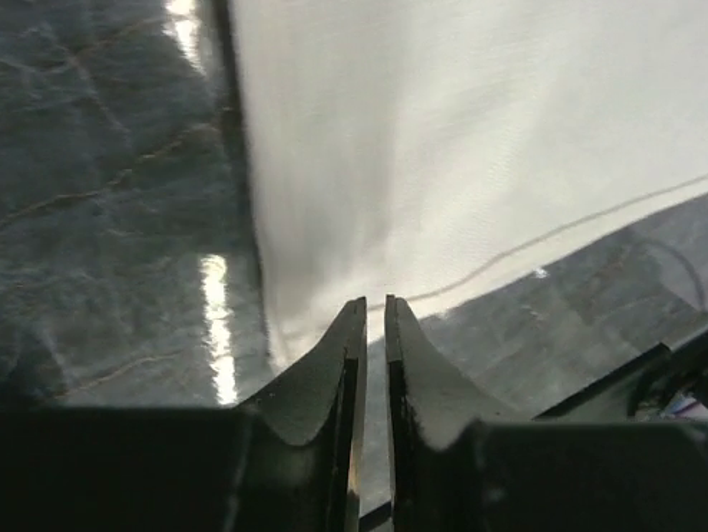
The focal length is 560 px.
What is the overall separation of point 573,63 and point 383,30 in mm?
70

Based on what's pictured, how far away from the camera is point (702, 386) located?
45.0 cm

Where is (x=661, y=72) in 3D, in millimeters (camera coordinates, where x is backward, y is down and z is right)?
(-186, -67, 107)

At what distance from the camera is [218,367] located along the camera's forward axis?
0.16 meters

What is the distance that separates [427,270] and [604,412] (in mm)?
293

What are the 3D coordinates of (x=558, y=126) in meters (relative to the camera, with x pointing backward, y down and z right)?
(-0.173, -0.044, 0.065)

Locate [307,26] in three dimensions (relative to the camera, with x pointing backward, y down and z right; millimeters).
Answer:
(-110, -48, -9)

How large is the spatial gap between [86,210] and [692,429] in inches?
4.26

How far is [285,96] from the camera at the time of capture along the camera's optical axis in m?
0.12

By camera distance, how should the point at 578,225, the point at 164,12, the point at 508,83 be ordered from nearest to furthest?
the point at 164,12 < the point at 508,83 < the point at 578,225

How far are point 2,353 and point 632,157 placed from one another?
0.21m

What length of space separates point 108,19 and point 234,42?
2.2 centimetres

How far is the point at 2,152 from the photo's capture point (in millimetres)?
97

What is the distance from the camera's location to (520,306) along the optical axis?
236 mm

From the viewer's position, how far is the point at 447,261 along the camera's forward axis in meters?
0.19

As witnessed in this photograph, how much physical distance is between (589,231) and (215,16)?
0.592ft

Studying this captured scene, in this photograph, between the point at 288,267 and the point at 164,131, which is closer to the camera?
the point at 164,131

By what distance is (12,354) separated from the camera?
4.81 inches

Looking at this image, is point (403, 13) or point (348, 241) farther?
point (348, 241)

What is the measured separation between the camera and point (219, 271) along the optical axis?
0.453ft

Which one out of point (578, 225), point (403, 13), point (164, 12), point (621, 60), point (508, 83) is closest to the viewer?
point (164, 12)

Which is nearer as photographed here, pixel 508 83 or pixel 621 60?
pixel 508 83

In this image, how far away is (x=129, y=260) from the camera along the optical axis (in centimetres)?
12.3
